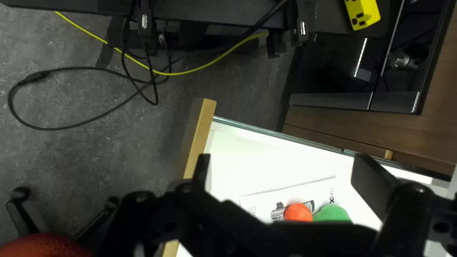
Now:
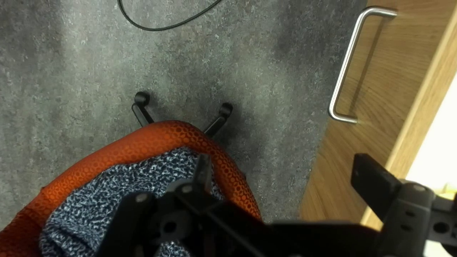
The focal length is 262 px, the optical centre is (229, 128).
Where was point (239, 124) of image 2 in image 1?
hidden
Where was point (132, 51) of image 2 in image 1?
[17, 147]
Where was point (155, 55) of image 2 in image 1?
[43, 151]
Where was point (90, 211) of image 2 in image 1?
out of view
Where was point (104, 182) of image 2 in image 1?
out of view
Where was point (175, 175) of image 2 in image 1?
out of view
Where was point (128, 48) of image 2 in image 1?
[13, 144]
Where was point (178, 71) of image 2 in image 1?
[66, 167]
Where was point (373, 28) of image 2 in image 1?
hidden
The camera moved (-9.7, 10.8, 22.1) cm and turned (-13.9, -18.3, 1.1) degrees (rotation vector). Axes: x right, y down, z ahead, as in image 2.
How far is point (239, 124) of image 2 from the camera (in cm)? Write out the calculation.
In image 1: hidden, so can't triangulate
Depth ≈ 109.9 cm
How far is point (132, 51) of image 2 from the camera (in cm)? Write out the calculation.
In image 1: (17, 147)
Lens distortion: small
Without the rotation = (17, 147) rotated by (13.9, 18.3, -1.1) degrees = (129, 87)
Parallax in y = 87 − 51 = 36 px
Pixels from centre = 87 − 128 = -41 px
Depth = (focal length × move down − pixels from centre × move ahead) / parallax = (262 × 10.8 − (-41) × 22.1) / 36 = (2829.6 − (-906.1)) / 36 = 3735.7 / 36 = 103.8 cm
